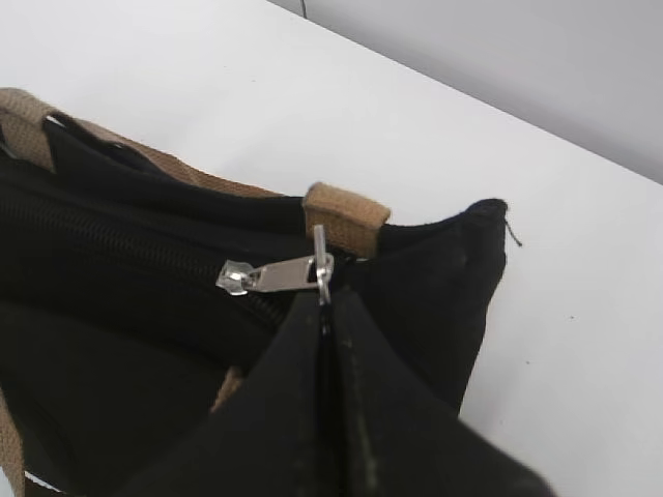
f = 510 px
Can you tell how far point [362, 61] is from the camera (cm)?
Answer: 41.3 centimetres
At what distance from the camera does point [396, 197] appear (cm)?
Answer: 35.3 centimetres
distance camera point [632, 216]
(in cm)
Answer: 33.2 centimetres
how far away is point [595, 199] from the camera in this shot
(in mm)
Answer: 340 millimetres
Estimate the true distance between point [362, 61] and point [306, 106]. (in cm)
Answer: 6.2 centimetres
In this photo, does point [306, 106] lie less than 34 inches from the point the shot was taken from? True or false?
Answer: true
